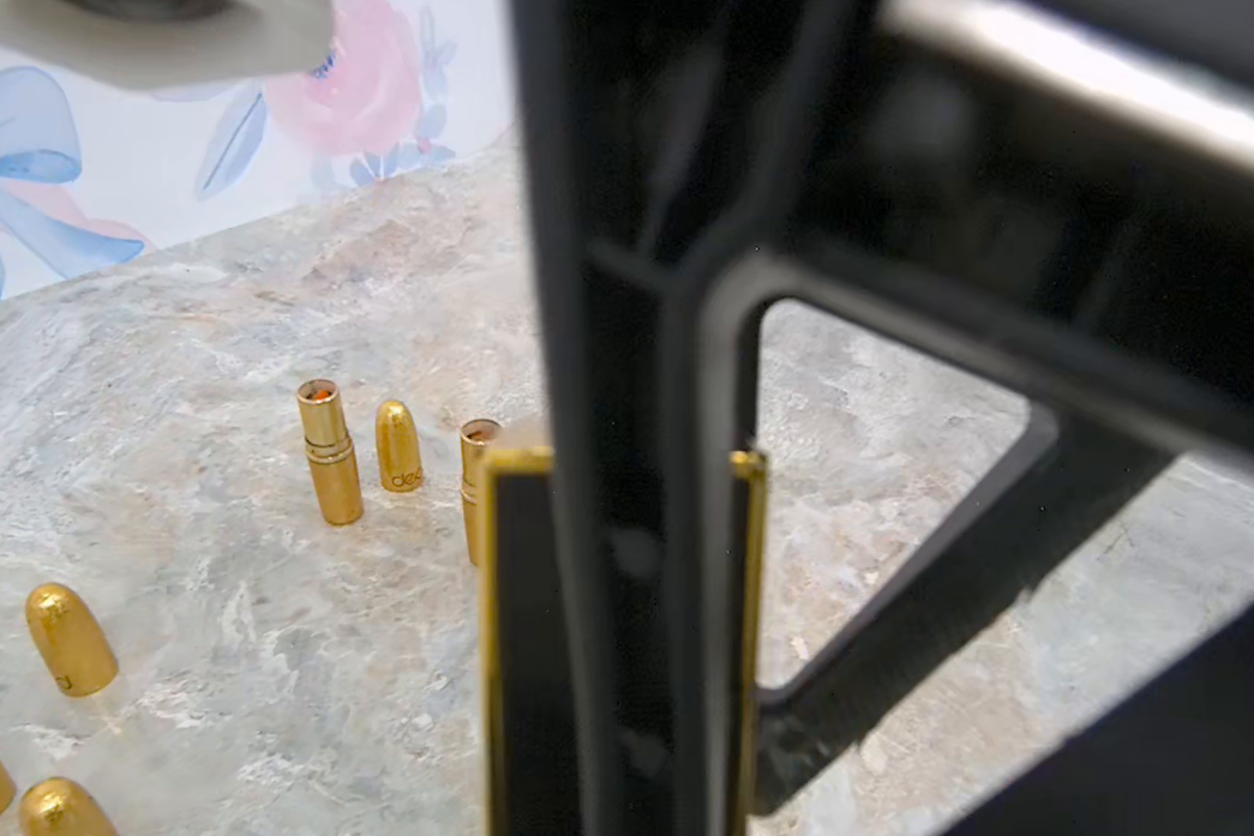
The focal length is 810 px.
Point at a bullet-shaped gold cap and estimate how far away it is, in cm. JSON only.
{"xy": [65, 632], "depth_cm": 27.3}
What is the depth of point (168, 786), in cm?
26.3
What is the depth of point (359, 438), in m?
0.408
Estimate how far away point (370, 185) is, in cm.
64.8
